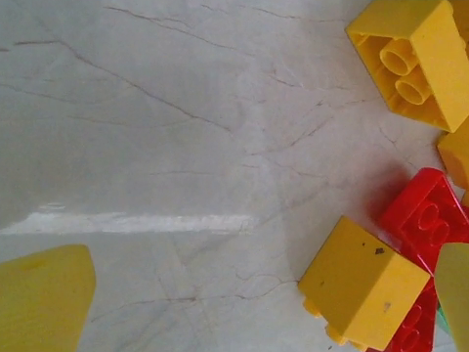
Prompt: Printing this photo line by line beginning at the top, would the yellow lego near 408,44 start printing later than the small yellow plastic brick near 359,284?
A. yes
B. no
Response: B

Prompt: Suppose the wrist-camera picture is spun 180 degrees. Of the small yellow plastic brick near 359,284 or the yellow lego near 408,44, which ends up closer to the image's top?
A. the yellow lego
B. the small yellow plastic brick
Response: B

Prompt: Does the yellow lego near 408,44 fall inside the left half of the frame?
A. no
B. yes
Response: A

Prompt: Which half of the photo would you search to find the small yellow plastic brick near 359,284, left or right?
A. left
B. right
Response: B

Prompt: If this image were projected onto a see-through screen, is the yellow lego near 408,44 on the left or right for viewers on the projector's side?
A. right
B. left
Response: A

